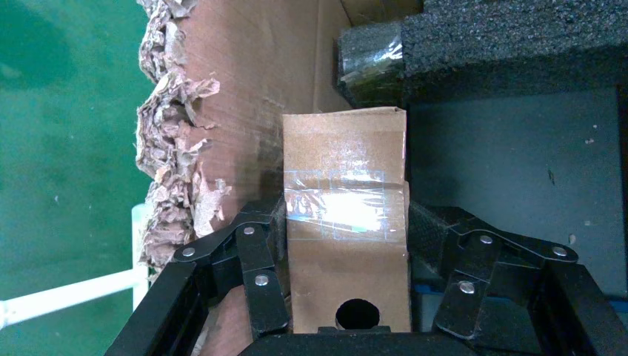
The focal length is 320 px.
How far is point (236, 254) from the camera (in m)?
0.113
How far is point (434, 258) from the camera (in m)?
0.130
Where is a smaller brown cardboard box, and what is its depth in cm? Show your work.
Pixel: (343, 146)
Opposite edges: (344, 111), (348, 300)
Span in the image = √((348 - 344)² + (300 - 111)²) = 189 px
Actual span ≈ 8.2 cm
Distance = focal length × actual span / span in the image = 320 × 8.2 / 189 = 13.9 cm
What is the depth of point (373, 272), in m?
0.138
